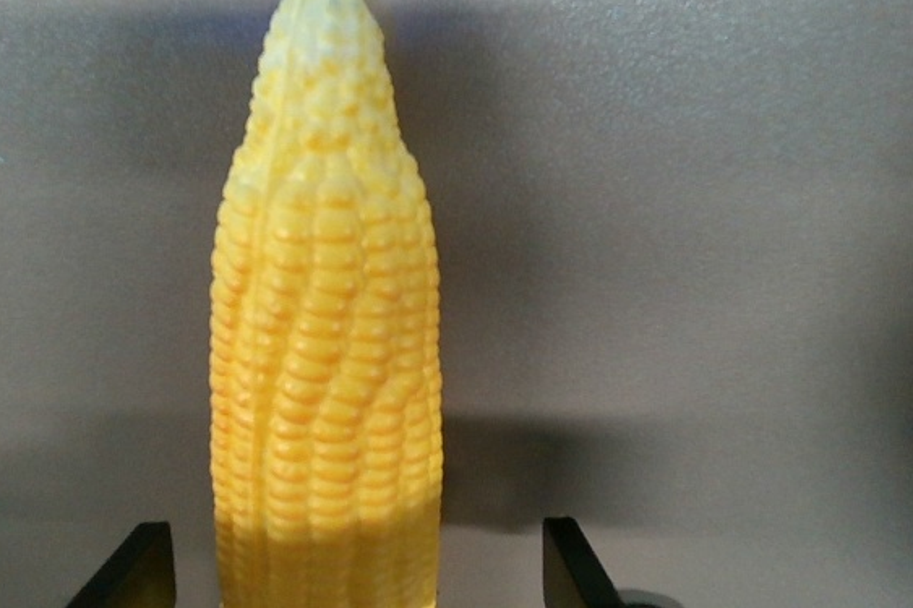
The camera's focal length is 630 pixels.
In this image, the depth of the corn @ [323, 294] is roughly 10.0 cm.
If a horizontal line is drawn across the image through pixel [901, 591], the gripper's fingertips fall above it.
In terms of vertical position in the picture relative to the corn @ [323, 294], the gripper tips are further down.
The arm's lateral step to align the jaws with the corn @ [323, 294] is 0.2 cm left.
